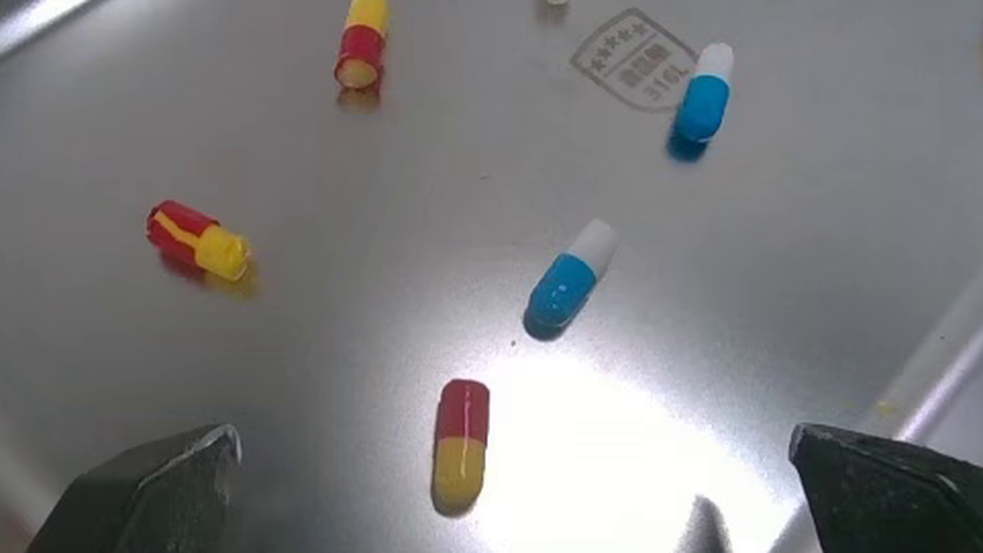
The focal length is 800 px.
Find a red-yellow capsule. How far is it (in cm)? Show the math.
Pixel: (461, 407)
Opposite edges: (453, 514), (466, 379)
Size in pixels = sqrt((466 - 453)**2 + (514 - 379)**2) = 136 px
Physical size ~ 2.1 cm
Distance from the camera = focal length * physical size / size in pixels = 800 * 2.1 / 136 = 12.4 cm
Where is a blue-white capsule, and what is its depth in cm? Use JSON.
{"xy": [702, 109], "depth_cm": 14.4}
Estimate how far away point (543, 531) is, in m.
0.120
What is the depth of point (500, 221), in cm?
14.3
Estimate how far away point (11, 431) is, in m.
0.124
